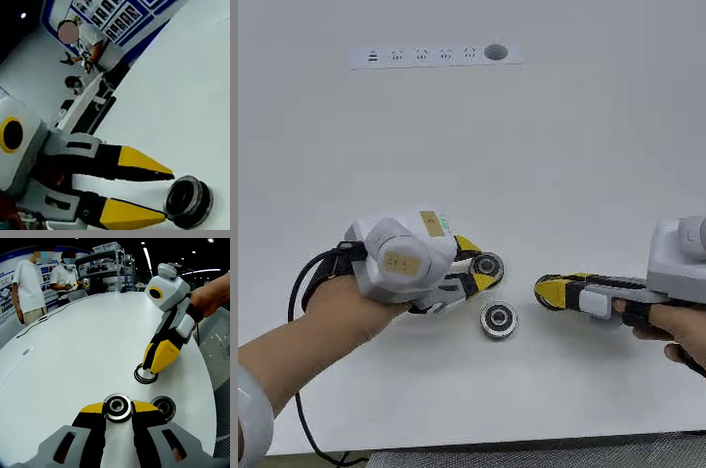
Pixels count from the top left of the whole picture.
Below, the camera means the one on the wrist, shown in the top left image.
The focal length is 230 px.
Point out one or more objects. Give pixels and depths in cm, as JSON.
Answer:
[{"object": "metal wheel", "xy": [188, 199], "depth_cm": 16.3}]

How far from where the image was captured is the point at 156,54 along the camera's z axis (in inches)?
28.11

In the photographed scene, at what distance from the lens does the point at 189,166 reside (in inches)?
8.61

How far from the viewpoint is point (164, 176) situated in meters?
0.181

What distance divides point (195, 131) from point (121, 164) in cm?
10.9

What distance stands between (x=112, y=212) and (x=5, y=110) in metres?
0.117

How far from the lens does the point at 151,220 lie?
15.8 centimetres

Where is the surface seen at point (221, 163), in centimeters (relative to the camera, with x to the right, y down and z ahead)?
(9.1, 4.2, 18.2)

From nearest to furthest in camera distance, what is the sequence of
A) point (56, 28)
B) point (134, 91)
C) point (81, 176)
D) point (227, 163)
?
point (227, 163), point (81, 176), point (134, 91), point (56, 28)

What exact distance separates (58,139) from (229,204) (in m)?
0.160

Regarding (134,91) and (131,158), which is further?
(134,91)

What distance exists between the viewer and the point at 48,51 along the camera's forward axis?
15.092 feet

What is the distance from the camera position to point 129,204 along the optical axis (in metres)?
0.168

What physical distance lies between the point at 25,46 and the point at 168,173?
5001 millimetres

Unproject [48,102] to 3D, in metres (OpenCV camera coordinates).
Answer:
(-1.329, -0.247, 4.497)

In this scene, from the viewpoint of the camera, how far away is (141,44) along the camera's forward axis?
11.202 ft

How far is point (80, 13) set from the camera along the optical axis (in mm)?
3591
